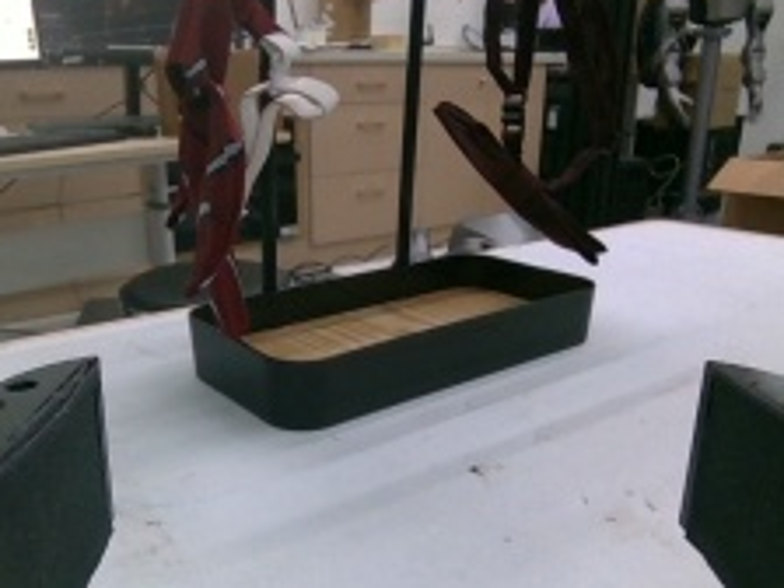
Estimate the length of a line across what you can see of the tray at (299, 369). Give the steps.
True size ≈ 19.7 cm
Edges: (202, 379), (590, 299)
Apparent size = √((590 − 202)² + (379 − 299)²) = 396 px
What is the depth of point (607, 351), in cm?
38.3
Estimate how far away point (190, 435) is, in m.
0.30
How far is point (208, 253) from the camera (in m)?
0.28
